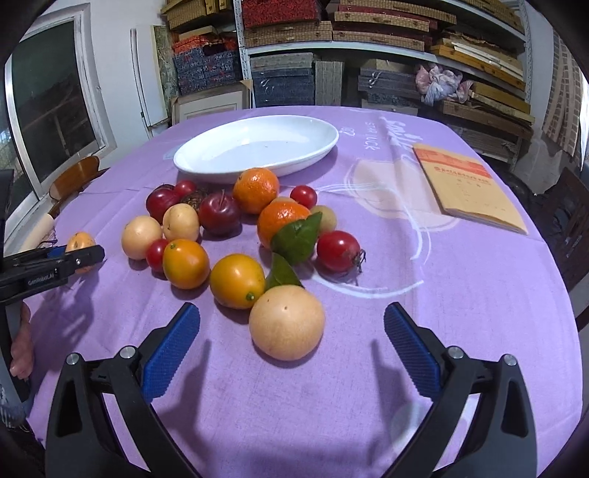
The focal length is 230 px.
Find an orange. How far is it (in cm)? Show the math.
Position in the image: (277, 214)
Edge pixels: (258, 235), (297, 203)
Size in the image = √((297 - 258)² + (235 - 203)²) = 50 px
Actual size ≈ 3.8 cm
Depth = focal length × actual size / size in the image = 230 × 3.8 / 50 = 17.5 cm
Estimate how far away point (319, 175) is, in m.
0.283
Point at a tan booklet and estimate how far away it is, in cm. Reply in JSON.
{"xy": [465, 188], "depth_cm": 23.7}
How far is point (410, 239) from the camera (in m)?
0.188
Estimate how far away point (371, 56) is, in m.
0.946
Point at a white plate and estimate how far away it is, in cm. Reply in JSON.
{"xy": [281, 143], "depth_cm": 36.0}
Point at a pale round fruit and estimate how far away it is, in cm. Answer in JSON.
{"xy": [287, 319], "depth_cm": 11.6}
